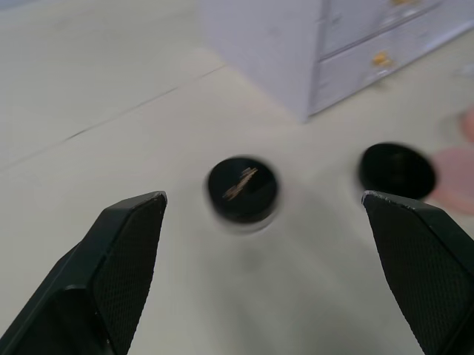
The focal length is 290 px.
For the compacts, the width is 49 millimetres.
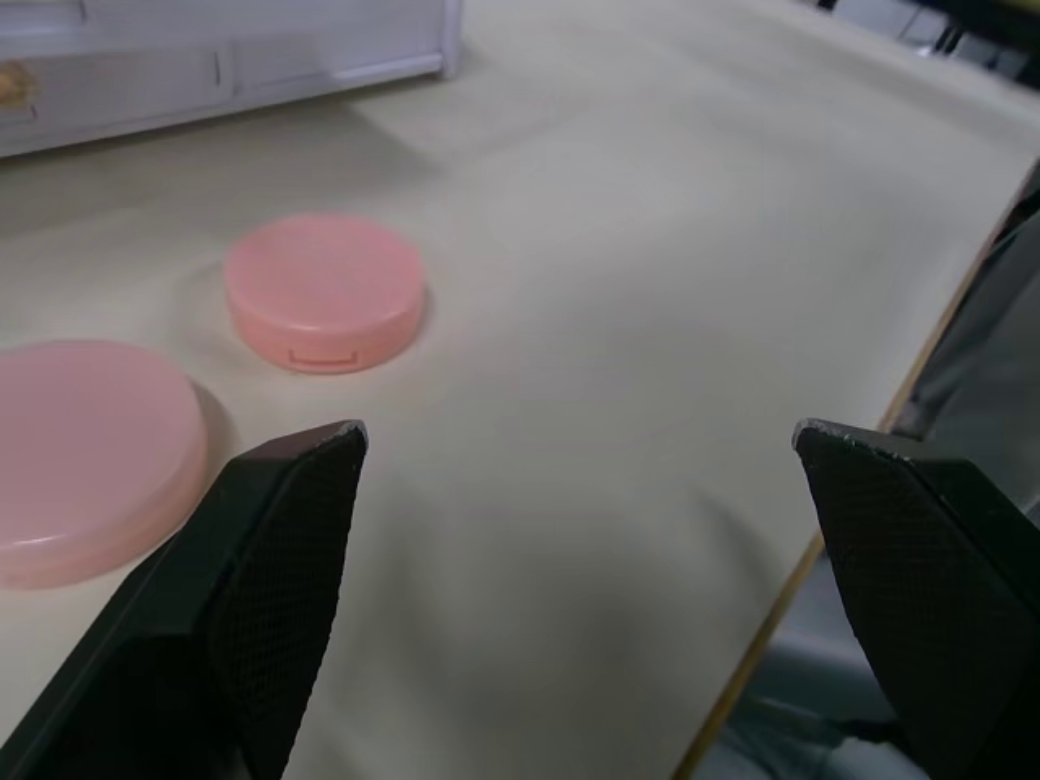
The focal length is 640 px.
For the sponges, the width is 53 millimetres.
